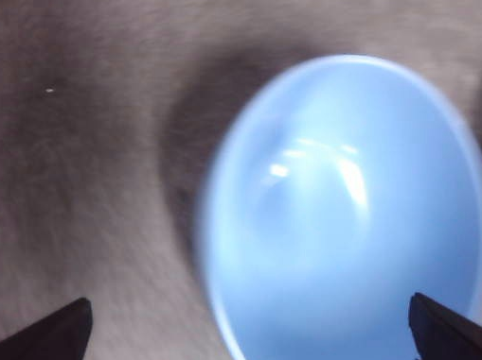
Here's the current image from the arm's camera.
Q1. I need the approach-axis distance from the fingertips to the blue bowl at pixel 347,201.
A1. 9.9cm

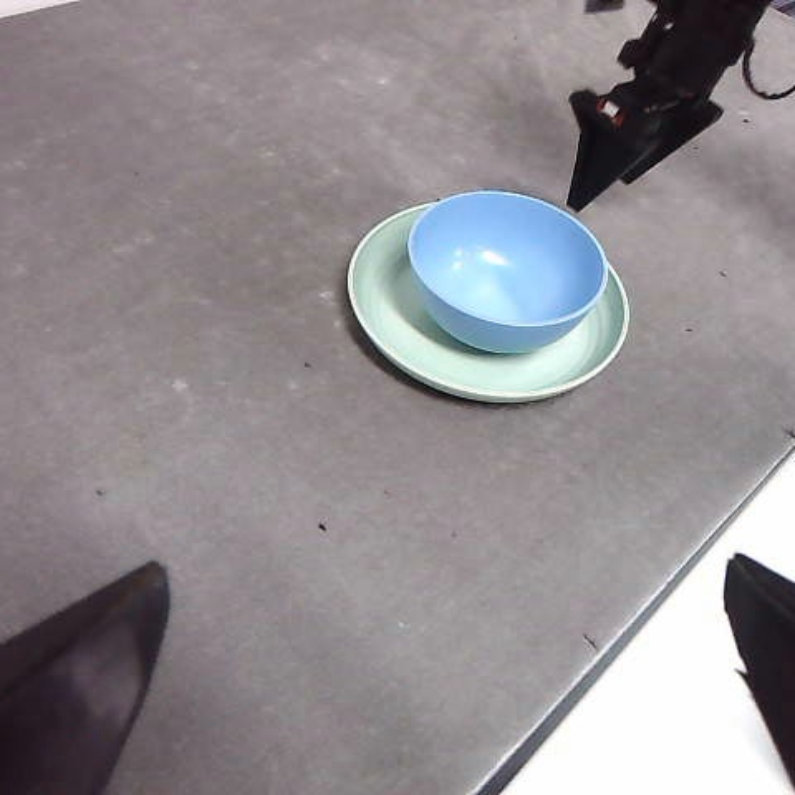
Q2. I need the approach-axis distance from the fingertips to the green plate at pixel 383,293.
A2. 41.9cm

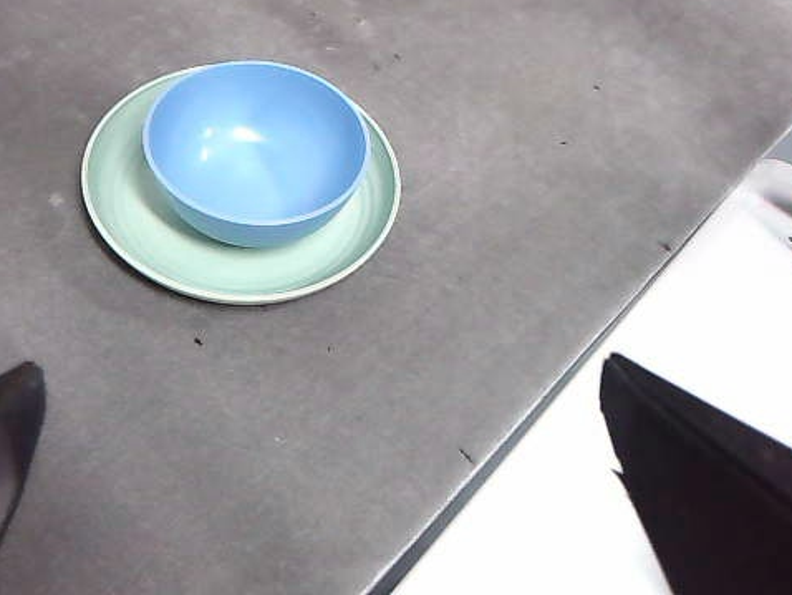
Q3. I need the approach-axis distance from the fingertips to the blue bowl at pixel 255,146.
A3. 38.6cm

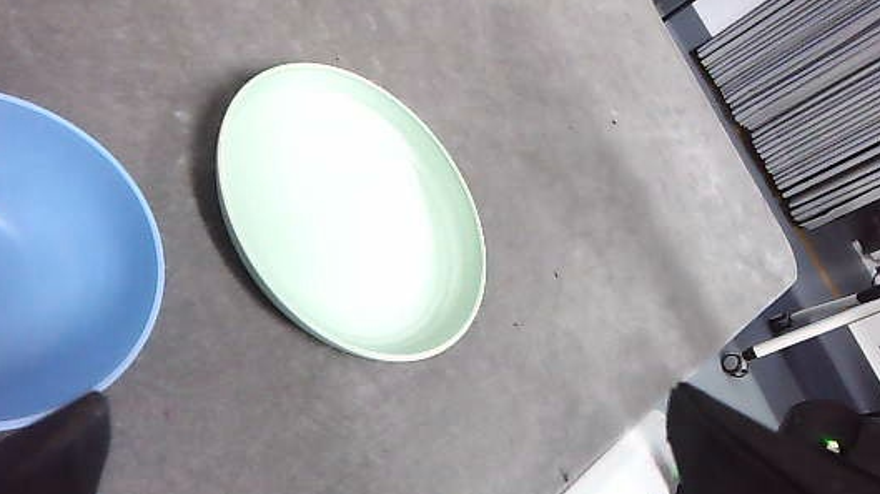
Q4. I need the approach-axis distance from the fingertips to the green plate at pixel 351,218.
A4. 34.0cm

